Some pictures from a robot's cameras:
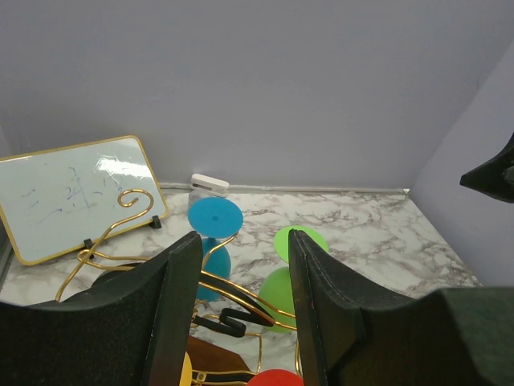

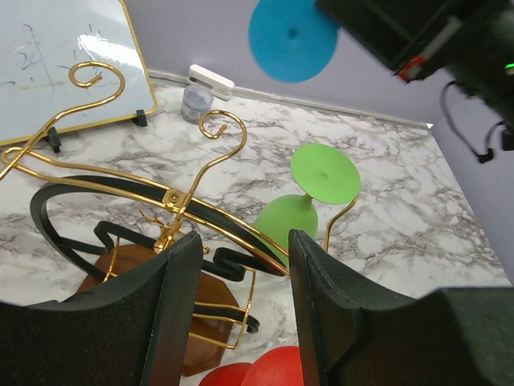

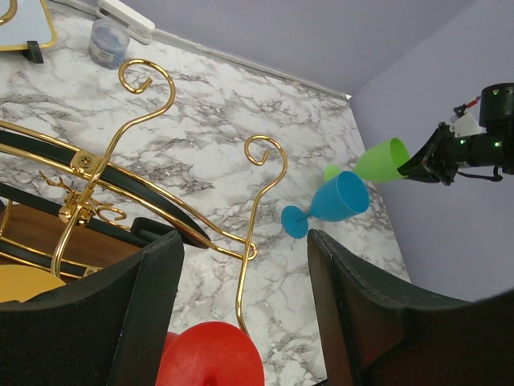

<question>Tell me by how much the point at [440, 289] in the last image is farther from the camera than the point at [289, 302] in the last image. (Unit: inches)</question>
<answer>9 inches</answer>
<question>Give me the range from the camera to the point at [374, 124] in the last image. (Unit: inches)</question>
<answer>39 inches</answer>
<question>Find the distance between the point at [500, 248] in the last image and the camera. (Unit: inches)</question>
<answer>28 inches</answer>
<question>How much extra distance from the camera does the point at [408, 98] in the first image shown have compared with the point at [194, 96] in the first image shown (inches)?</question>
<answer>6 inches</answer>
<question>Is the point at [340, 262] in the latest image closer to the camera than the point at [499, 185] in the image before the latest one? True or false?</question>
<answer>true</answer>
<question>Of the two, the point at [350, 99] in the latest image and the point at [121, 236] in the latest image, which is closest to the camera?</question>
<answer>the point at [121, 236] in the latest image</answer>
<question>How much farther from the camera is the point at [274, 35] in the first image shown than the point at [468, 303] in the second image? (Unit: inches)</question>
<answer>25 inches</answer>
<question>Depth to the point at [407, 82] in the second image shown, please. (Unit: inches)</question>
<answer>9 inches</answer>
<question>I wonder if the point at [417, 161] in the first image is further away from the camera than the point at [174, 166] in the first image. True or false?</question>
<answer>true</answer>
